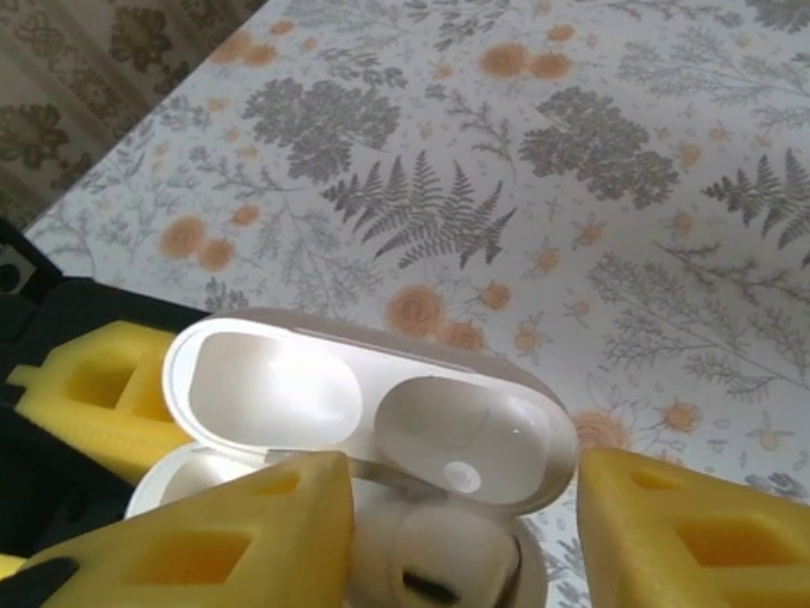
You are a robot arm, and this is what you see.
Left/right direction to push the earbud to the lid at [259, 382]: left.
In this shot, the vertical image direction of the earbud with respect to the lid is down.
